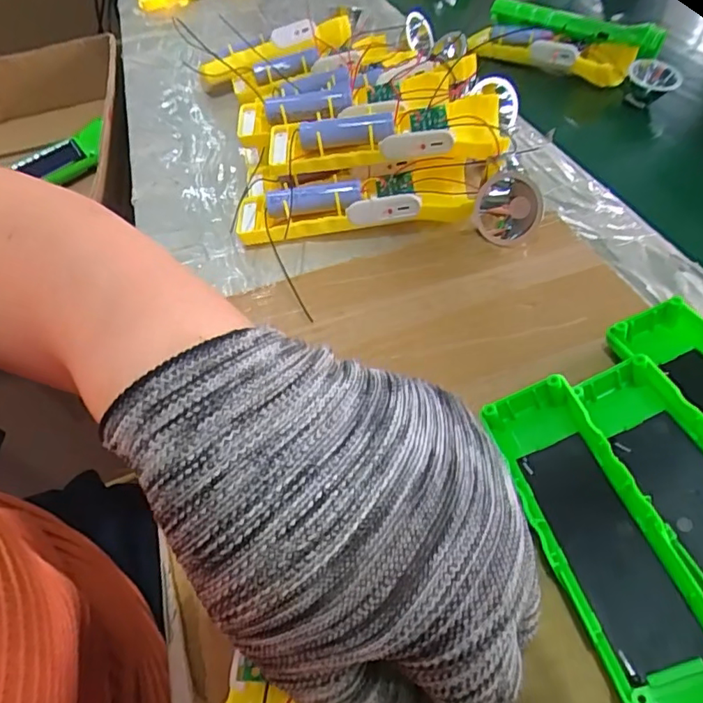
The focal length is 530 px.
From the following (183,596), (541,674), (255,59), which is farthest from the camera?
(255,59)

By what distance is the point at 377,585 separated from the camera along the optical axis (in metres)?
0.114

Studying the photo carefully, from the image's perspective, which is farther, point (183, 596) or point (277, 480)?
point (183, 596)

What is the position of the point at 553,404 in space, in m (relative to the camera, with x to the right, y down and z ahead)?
(0.095, 0.025, 0.251)

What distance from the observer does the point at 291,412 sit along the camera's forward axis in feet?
0.426

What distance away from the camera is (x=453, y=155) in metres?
0.360

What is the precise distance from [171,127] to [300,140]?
0.212 meters

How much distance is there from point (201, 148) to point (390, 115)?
0.213 m

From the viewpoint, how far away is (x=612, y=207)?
0.361 m

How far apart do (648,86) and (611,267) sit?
233 millimetres

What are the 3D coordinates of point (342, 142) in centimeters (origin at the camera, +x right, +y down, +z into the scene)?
(-0.6, -14.4, 36.7)

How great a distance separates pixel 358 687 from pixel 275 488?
0.067 m

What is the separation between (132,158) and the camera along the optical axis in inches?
19.21

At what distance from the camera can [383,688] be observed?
0.150 m

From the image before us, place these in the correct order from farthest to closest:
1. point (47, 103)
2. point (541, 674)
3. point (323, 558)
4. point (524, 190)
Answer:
point (47, 103)
point (524, 190)
point (541, 674)
point (323, 558)

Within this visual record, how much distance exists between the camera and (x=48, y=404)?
60.2cm

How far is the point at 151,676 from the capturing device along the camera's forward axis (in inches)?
11.63

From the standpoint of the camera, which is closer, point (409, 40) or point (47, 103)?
point (409, 40)

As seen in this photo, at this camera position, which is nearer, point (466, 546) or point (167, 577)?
point (466, 546)

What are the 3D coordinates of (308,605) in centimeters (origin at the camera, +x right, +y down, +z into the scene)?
(-0.9, 5.5, 11.5)

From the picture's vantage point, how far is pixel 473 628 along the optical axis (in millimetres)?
116

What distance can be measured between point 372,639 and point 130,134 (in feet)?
1.705

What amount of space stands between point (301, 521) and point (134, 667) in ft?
0.785
